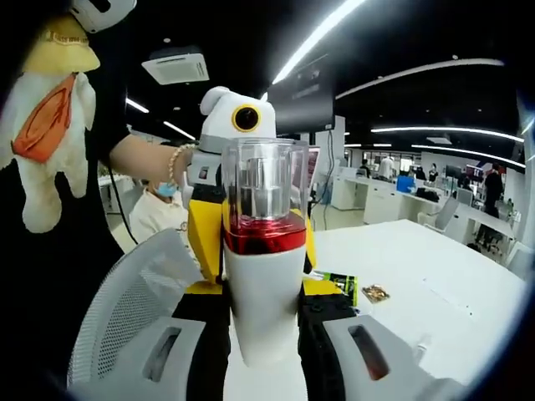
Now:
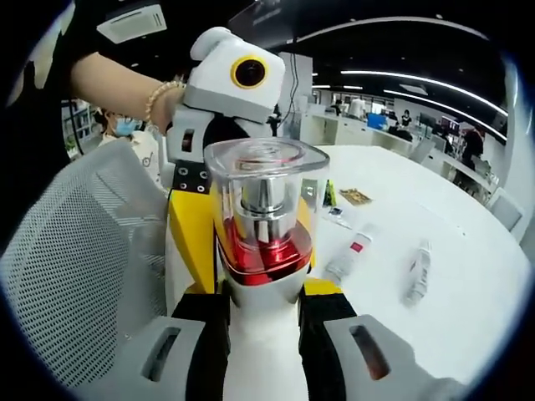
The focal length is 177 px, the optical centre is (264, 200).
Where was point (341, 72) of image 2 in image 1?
[371, 130]
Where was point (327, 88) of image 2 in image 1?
[358, 147]
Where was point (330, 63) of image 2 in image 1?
[361, 121]
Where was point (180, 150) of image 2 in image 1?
moved
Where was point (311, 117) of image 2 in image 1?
[343, 181]
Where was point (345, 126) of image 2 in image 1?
[375, 191]
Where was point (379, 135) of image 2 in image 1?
[408, 199]
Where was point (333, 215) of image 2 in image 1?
hidden
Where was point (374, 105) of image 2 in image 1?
[403, 162]
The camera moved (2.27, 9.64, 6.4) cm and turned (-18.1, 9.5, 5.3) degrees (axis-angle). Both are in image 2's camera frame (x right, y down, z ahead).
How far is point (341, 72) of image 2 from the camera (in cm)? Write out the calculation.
Match in image 1: (371, 130)
Lens distortion: too large to triangulate
Depth ~ 412.0 cm
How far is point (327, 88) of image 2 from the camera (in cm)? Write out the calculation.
Match in image 1: (358, 147)
Lens distortion: too large to triangulate
Depth ~ 481.8 cm
